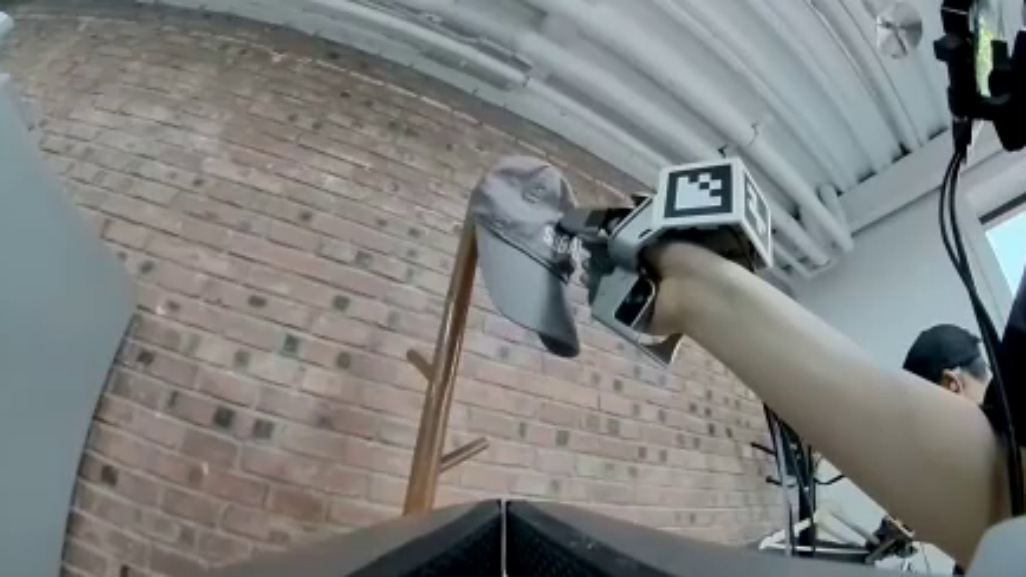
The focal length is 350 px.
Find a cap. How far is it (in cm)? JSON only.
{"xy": [518, 204], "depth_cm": 37.4}
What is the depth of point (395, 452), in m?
0.69
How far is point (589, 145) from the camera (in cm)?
133.4
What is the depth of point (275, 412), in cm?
61.3
